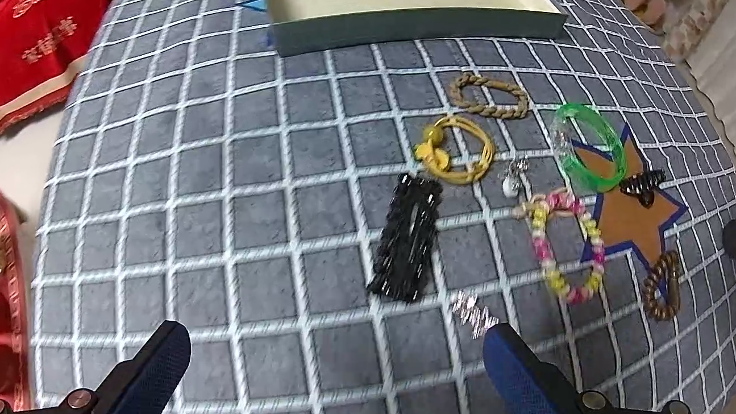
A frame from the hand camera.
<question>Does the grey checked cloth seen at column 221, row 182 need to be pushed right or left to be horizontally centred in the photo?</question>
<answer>right</answer>
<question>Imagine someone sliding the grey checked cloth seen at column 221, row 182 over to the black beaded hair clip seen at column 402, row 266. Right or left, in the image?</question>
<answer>right</answer>
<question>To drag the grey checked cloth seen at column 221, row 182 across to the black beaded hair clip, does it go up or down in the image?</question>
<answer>down</answer>
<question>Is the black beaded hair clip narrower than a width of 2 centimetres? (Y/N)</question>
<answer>N</answer>
